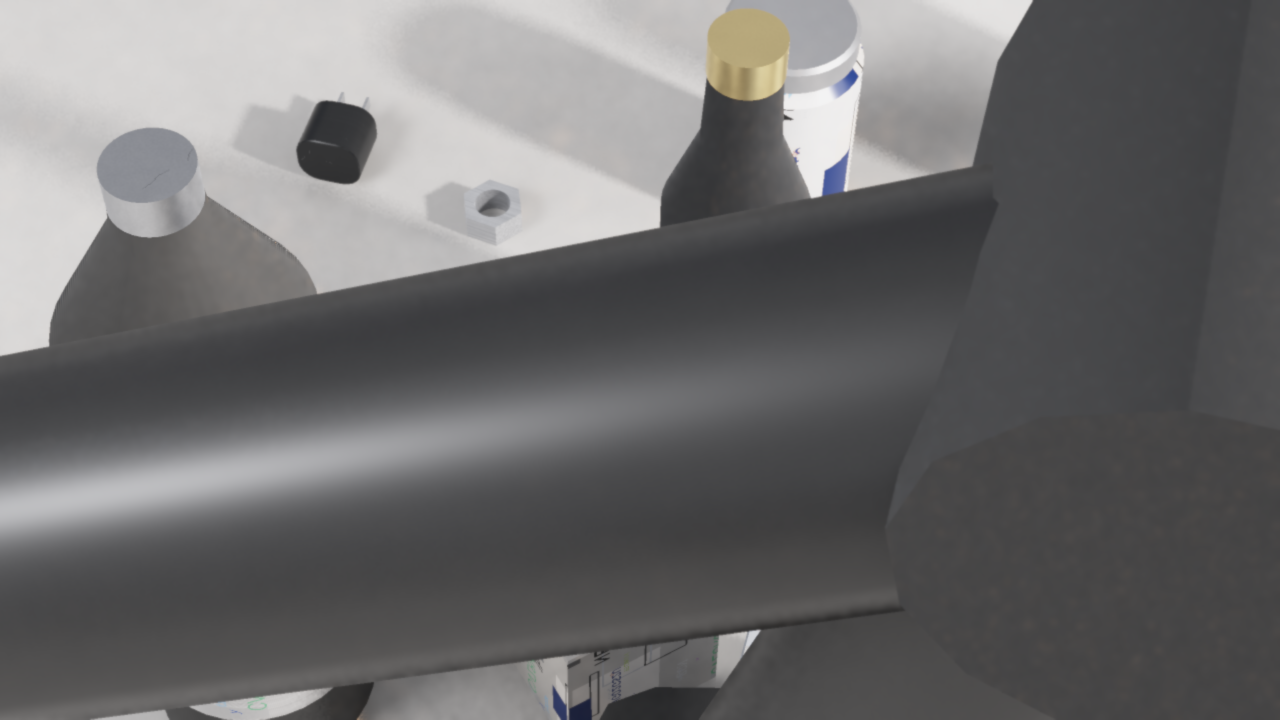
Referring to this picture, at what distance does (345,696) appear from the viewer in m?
0.903

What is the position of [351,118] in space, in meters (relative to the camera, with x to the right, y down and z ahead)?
(-0.135, -0.113, 1.080)

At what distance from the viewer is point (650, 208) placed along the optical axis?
1.086 m

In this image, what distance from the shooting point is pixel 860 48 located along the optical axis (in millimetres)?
1021

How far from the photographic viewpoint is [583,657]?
862 millimetres

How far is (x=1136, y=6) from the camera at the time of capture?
422mm

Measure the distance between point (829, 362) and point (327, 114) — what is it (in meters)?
0.700

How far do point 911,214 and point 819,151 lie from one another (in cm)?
60.7

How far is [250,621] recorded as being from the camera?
46.1cm

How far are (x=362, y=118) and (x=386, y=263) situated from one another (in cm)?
7.3

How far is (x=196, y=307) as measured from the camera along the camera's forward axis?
70.9 cm

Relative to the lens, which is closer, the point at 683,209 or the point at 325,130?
the point at 683,209

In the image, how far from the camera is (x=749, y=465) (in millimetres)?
421

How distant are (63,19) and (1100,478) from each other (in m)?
0.879

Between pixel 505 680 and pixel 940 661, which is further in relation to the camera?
pixel 505 680

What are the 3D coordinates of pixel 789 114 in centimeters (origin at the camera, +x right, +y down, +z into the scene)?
(6.5, -10.7, 100.3)

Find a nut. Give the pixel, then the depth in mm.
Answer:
[489, 200], 1080 mm
